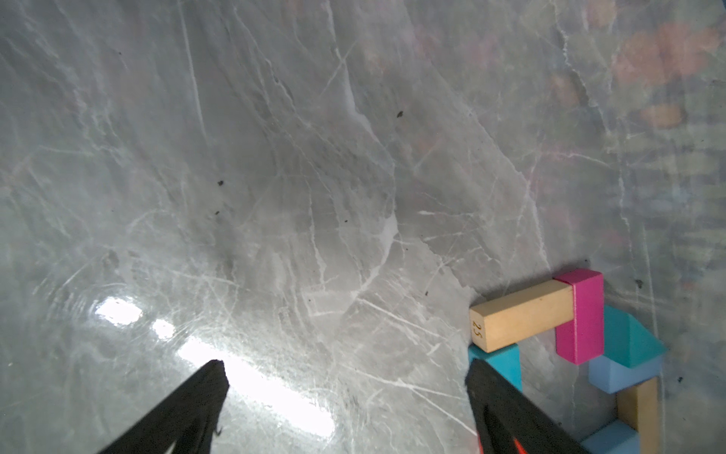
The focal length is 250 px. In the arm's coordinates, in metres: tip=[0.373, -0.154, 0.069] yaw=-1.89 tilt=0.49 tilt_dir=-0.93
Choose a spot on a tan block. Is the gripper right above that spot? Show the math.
Tan block: at (522, 314)
Where the gripper would land: (326, 312)
Error right in the image ≈ 0.131 m
Error up in the image ≈ -0.010 m
Image right, in the arm's axes = (cos(yaw), sin(yaw)) = (cos(-1.89), sin(-1.89)) = (-0.314, -0.949)
Image up, in the arm's axes = (-sin(yaw), cos(yaw)) = (0.949, -0.314)
Move = error right * image right + error up * image up = 0.131 * (-0.314, -0.949) + (-0.010) * (0.949, -0.314) = (-0.051, -0.121) m
Target = tip + move = (0.373, -0.154) + (-0.051, -0.121) = (0.322, -0.275) m
Length of the move = sqrt((-0.051)^2 + (-0.121)^2) = 0.131 m
Lined up (within 0.02 m)? 0.131 >= 0.02, so no
